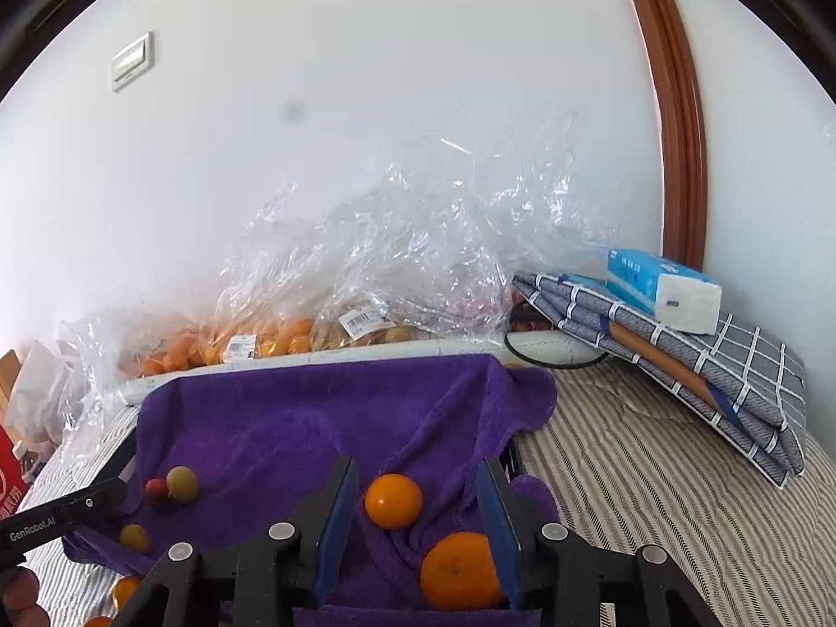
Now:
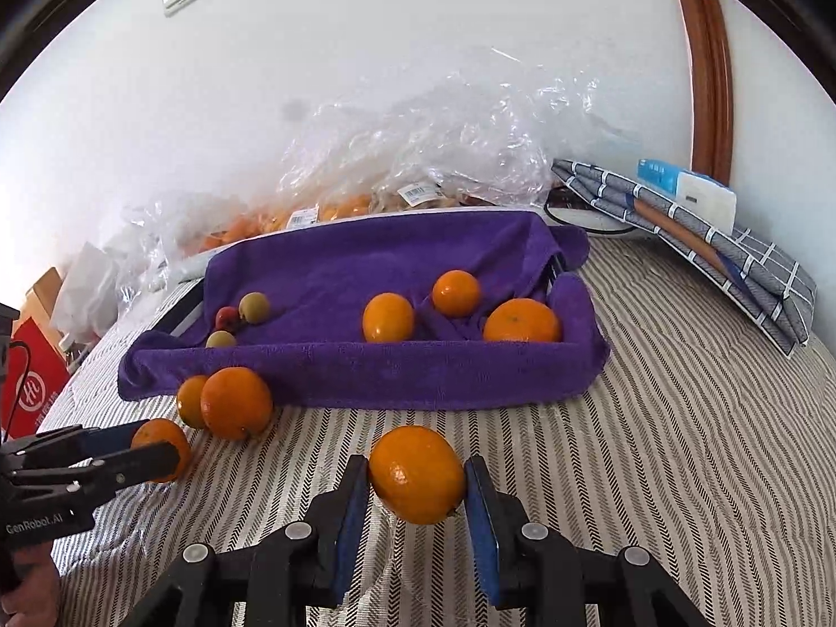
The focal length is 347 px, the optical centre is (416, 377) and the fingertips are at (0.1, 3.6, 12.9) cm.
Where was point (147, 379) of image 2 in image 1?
[88, 548]
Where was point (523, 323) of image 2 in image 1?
[463, 577]
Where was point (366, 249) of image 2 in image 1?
[301, 403]
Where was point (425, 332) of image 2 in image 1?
[360, 551]
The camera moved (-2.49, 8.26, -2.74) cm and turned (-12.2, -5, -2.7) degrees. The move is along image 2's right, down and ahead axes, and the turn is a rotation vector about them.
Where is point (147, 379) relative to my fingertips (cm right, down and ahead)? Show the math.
Match in image 1: (88, 548)
Lens distortion: too large to triangulate
Depth by eye ≈ 22.1 cm
Right of the camera ≈ -22.0 cm
Down from the camera ≈ 0.2 cm
From the fingertips = (right, down, depth) − fingertips = (-22.0, 0.2, 22.1) − (0.1, 3.6, 12.9) = (-22.1, -3.4, 9.2) cm
Between the fingers? no
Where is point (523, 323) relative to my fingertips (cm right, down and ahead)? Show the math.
Match in image 1: (463, 577)
Lens distortion: too large to triangulate
Depth by eye ≈ 16.6 cm
Right of the camera ≈ 5.4 cm
Down from the camera ≈ -2.7 cm
From the fingertips = (right, down, depth) − fingertips = (5.4, -2.7, 16.6) − (0.1, 3.6, 12.9) = (5.3, -6.3, 3.7) cm
Between the fingers? no
